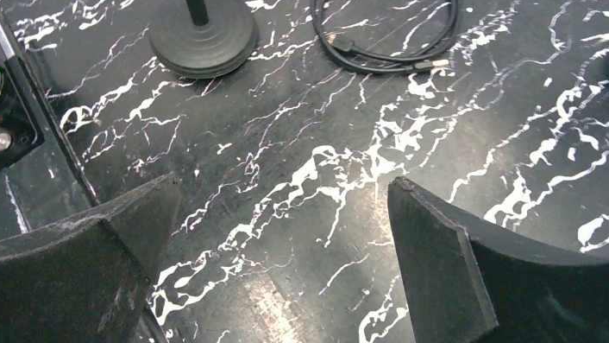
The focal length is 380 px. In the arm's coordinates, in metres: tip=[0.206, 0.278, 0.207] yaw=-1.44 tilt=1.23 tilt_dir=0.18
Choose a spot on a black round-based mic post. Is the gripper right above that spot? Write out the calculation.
Black round-based mic post: pixel (204, 28)
Spot straight below the gripper: (321, 234)
Error right in the picture ≈ -0.112 m
Error up in the picture ≈ 0.206 m
Picture right, in the arm's axes = (cos(yaw), sin(yaw)) = (cos(-1.44), sin(-1.44)) = (0.130, -0.991)
Picture up, in the arm's axes = (-sin(yaw), cos(yaw)) = (0.991, 0.130)
Move = error right × picture right + error up × picture up = -0.112 × (0.130, -0.991) + 0.206 × (0.991, 0.130) = (0.190, 0.138) m
New position = tip + move = (0.206, 0.278) + (0.190, 0.138) = (0.396, 0.416) m
Length of the move = √(0.190² + 0.138²) = 0.235 m
Lined up (within 0.02 m)? 0.235 ≥ 0.02, so no
